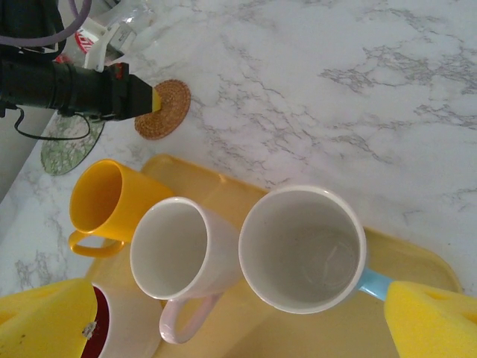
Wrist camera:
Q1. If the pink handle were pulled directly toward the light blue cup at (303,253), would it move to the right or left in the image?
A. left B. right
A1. B

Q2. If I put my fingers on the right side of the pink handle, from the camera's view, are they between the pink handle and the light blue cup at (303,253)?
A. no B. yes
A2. B

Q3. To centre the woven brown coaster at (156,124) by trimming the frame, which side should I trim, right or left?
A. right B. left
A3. A

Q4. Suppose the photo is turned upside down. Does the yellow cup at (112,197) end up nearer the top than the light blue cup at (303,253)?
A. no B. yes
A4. A

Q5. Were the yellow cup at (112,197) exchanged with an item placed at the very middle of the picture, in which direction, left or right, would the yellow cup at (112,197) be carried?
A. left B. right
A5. B

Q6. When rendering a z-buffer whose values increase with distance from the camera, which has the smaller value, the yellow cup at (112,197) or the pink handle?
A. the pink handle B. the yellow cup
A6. A

